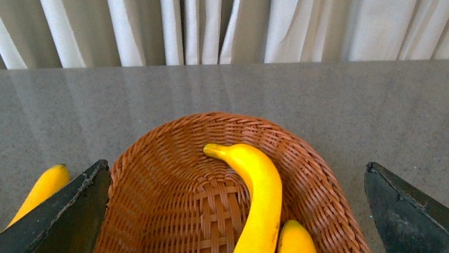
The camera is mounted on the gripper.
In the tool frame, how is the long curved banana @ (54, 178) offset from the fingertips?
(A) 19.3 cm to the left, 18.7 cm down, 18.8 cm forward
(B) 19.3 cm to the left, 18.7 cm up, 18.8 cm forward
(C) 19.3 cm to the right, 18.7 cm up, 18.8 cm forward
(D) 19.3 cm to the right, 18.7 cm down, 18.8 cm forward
A
